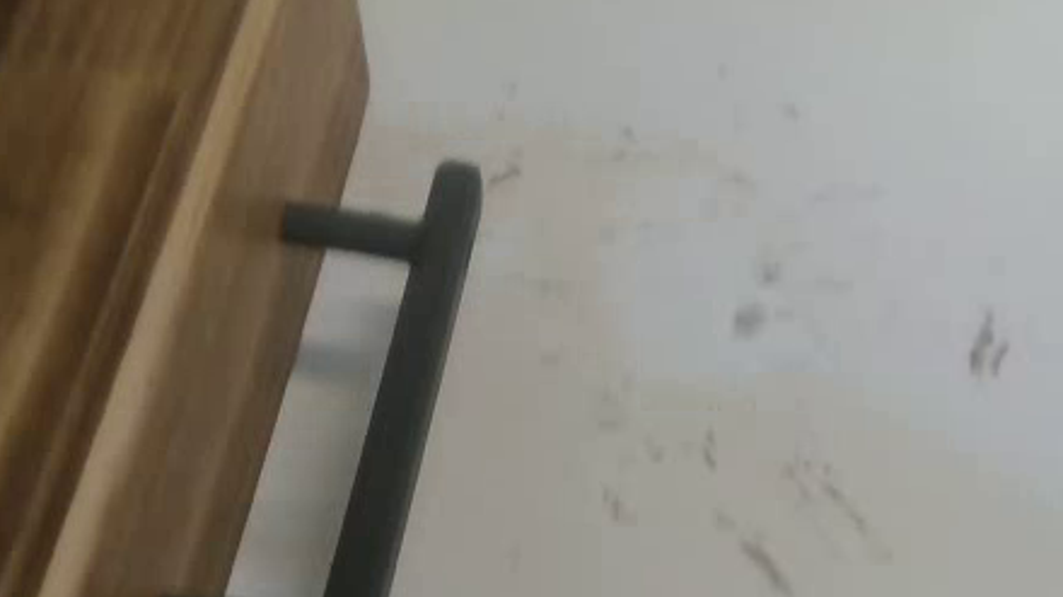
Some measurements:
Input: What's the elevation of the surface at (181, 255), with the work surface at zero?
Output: 124 millimeters
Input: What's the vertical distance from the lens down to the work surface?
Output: 422 millimeters
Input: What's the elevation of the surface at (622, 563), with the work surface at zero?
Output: 0 millimeters
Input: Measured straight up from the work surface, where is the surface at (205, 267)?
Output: 111 millimeters
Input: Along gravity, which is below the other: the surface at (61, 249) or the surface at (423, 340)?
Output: the surface at (423, 340)
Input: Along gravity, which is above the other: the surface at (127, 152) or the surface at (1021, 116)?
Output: the surface at (127, 152)
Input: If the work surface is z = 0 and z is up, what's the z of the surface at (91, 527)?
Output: 122 millimeters
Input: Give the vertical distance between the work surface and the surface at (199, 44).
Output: 135 millimeters
